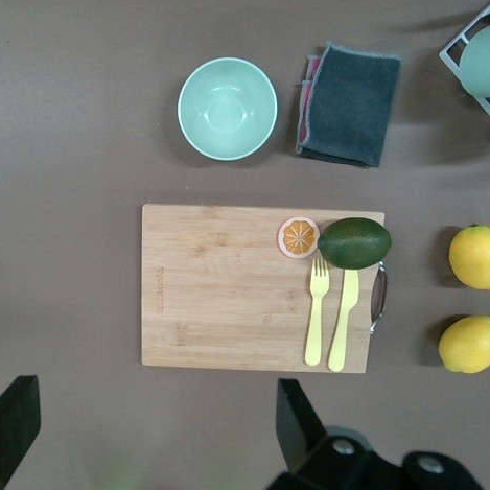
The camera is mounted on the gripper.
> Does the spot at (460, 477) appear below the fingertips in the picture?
Yes.
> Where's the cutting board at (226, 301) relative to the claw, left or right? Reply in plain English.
I'm going with right.
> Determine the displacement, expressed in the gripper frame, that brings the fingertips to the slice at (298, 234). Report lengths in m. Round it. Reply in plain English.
The move is 0.16 meters to the right, 0.02 meters up and 0.39 meters forward.
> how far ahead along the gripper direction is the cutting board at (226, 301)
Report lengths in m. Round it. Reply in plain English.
0.40 meters along the approach axis.
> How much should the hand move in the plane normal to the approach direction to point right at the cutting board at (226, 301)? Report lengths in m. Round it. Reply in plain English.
The sideways and vertical offset from the gripper's axis to the cutting board at (226, 301) is 0.07 meters to the right and 0.07 meters down.
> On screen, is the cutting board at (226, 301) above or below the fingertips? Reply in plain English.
In the shot, the cutting board at (226, 301) is above the fingertips.
